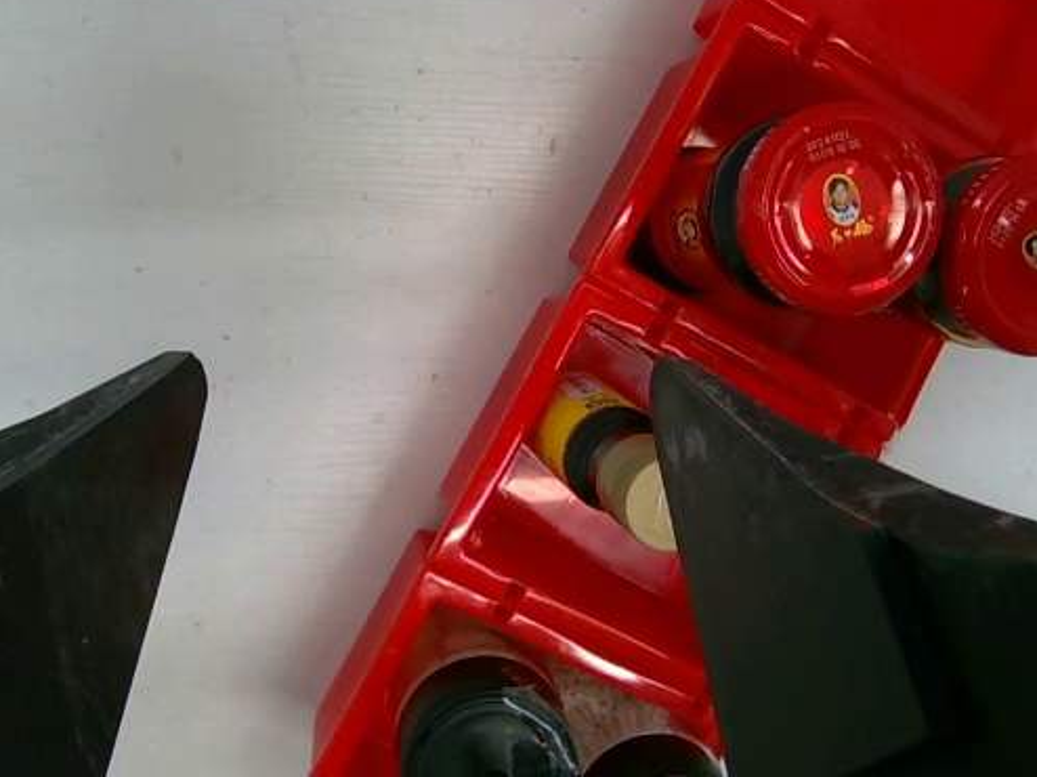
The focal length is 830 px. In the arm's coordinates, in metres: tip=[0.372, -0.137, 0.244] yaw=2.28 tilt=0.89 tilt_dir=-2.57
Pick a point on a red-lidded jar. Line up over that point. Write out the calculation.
Red-lidded jar: pixel (811, 215)
Spot straight below the gripper: (365, 316)
Gap right in the picture ≈ 0.129 m
Gap up in the picture ≈ 0.037 m
Picture right, in the arm's axes = (cos(yaw), sin(yaw)) = (cos(2.28), sin(2.28)) = (-0.651, 0.759)
Picture up, in the arm's axes = (-sin(yaw), cos(yaw)) = (-0.759, -0.651)
Move = gap right × picture right + gap up × picture up = 0.129 × (-0.651, 0.759) + 0.037 × (-0.759, -0.651) = (-0.112, 0.074) m
New position = tip + move = (0.372, -0.137) + (-0.112, 0.074) = (0.260, -0.063) m
Distance to move = √((-0.112)² + 0.074²) = 0.134 m
Lined up already (within 0.02 m)? 0.134 ≥ 0.02, so no
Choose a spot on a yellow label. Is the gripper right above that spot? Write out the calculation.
Yellow label: pixel (578, 397)
Spot straight below the gripper: (365, 316)
Gap right in the picture ≈ 0.073 m
Gap up in the picture ≈ -0.026 m
Picture right, in the arm's axes = (cos(yaw), sin(yaw)) = (cos(2.28), sin(2.28)) = (-0.651, 0.759)
Picture up, in the arm's axes = (-sin(yaw), cos(yaw)) = (-0.759, -0.651)
Move = gap right × picture right + gap up × picture up = 0.073 × (-0.651, 0.759) + (-0.026) × (-0.759, -0.651) = (-0.028, 0.072) m
New position = tip + move = (0.372, -0.137) + (-0.028, 0.072) = (0.344, -0.065) m
Distance to move = √((-0.028)² + 0.072²) = 0.077 m
Lined up (within 0.02 m)? 0.077 ≥ 0.02, so no
